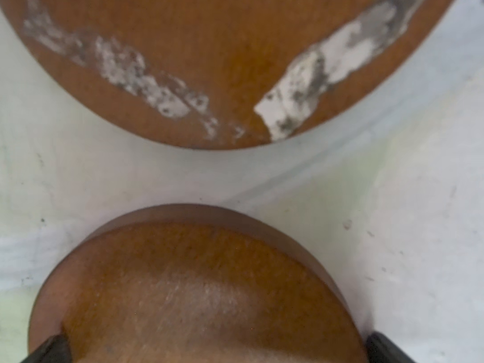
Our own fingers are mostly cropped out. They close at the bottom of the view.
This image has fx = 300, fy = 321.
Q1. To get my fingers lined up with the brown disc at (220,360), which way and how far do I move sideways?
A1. 0.2 centimetres right

